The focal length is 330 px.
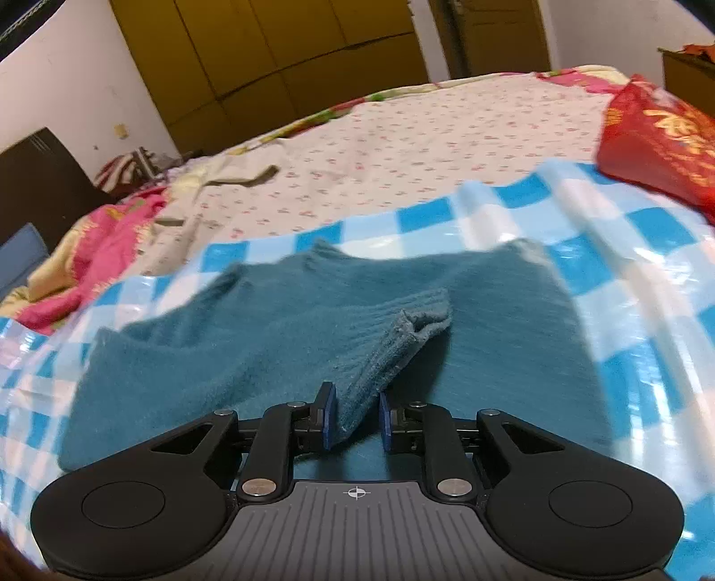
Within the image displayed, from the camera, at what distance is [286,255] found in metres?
0.33

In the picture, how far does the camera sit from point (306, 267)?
28.3 centimetres

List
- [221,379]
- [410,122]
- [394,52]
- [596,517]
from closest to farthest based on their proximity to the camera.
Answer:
[596,517] < [221,379] < [410,122] < [394,52]

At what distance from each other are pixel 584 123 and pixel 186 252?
66.5 cm

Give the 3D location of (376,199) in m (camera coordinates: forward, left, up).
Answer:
(0.401, -0.020, 0.138)

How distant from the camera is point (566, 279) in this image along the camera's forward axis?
0.21m

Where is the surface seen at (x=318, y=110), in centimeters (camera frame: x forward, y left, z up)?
(171.2, 24.3, 117.8)

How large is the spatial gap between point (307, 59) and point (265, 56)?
251 mm

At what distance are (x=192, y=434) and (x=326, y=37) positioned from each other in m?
2.04

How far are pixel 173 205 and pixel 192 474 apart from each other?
2.249 ft

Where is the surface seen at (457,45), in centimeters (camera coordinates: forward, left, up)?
(179.3, -71.1, 192.9)

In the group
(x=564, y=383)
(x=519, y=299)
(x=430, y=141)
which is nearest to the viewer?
(x=564, y=383)

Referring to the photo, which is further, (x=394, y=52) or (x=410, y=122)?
(x=394, y=52)

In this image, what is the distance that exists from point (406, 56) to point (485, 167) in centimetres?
169.3

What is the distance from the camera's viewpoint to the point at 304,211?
1.309 feet

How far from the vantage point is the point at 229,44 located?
1.36 m

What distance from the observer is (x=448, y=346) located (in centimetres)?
19.0

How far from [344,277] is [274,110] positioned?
1921 mm

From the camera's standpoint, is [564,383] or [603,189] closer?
[564,383]

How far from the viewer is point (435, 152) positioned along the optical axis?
0.45 meters

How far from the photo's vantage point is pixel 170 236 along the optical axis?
42.6cm

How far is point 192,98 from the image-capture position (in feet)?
5.17
